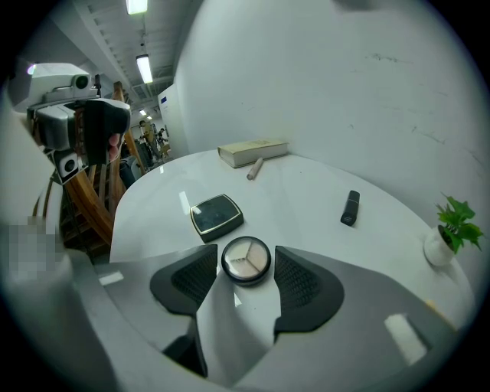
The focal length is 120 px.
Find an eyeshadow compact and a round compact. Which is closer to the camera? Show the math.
Eyeshadow compact: pixel (215, 217), depth ≈ 15.4 cm
Round compact: pixel (246, 257), depth ≈ 10.8 cm
Comparison: 10.8 < 15.4
Answer: round compact
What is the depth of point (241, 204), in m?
0.202
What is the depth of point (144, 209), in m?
0.210
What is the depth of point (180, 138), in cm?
250.2
